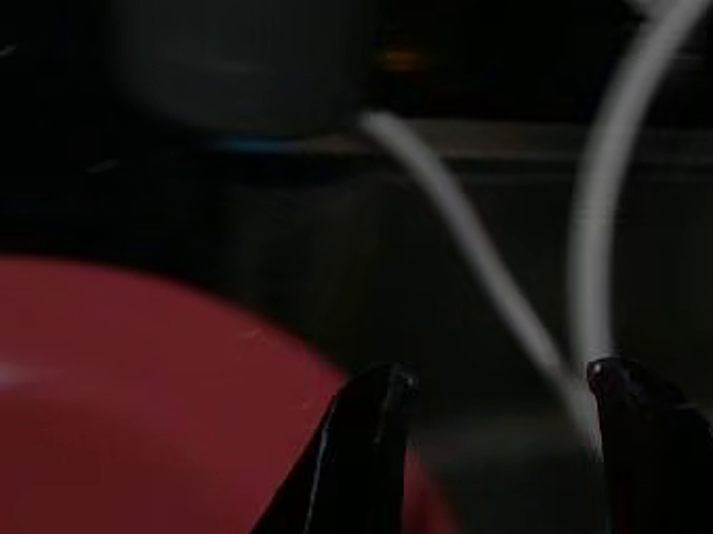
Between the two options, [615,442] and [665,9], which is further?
[665,9]

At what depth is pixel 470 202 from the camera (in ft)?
1.333

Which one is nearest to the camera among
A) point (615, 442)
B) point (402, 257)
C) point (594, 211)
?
point (615, 442)

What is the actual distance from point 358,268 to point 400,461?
31.3cm

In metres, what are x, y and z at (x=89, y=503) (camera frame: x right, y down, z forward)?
(-0.061, 0.054, 0.201)

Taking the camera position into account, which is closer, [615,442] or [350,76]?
[615,442]

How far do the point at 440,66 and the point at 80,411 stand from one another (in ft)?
0.901

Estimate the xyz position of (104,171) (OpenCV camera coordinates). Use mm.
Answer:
(-92, -35, 326)

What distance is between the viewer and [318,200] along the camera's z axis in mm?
380

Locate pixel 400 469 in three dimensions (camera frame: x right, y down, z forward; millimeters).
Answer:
(5, 21, 88)

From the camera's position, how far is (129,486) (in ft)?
0.670

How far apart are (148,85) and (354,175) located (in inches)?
3.75

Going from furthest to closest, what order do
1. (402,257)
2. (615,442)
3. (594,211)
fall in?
(402,257) > (594,211) > (615,442)

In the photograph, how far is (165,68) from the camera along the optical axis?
0.325 m

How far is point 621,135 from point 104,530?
21.8 centimetres

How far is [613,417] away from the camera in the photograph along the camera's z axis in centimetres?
9.2

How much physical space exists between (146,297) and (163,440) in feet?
0.122

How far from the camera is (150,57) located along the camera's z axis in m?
0.324

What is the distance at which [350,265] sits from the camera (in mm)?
399

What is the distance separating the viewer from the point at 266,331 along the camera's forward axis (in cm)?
21.9

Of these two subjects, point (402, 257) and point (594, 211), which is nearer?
point (594, 211)

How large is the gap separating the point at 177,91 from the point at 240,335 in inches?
5.61

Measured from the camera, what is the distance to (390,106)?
41.0cm
